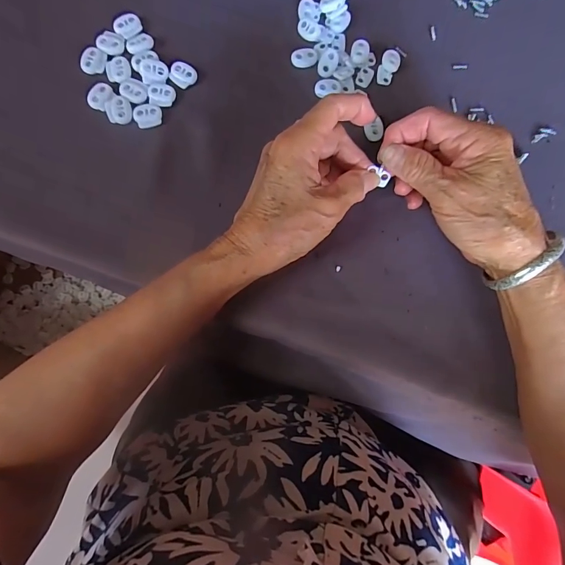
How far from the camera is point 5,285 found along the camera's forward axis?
0.79m

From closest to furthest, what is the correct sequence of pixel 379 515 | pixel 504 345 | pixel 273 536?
pixel 273 536 < pixel 379 515 < pixel 504 345

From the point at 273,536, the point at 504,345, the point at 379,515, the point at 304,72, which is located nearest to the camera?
the point at 273,536

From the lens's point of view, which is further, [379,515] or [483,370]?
[483,370]

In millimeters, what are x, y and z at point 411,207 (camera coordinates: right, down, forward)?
(101, -59, 296)

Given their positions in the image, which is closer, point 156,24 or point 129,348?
point 129,348

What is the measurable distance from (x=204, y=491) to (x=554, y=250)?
0.921ft

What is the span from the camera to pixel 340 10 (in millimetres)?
326

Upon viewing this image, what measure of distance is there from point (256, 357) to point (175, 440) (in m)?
0.10

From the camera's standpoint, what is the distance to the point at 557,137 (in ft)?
1.08

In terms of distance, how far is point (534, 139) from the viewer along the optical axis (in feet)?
1.08

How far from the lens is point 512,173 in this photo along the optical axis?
235 millimetres

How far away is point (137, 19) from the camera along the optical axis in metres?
0.32

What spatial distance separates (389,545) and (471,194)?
237 millimetres

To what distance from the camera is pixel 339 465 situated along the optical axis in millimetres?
278

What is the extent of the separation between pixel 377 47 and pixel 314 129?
0.15 meters

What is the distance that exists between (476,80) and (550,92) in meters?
0.07

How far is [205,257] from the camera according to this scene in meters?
0.24

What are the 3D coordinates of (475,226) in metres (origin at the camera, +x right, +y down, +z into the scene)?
(0.124, -0.036, 0.243)

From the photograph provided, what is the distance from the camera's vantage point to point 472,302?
293mm

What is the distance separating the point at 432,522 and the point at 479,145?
0.28 metres

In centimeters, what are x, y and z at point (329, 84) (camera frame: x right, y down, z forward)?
(3.9, -16.8, 31.9)

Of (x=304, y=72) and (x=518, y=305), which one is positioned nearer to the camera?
(x=518, y=305)
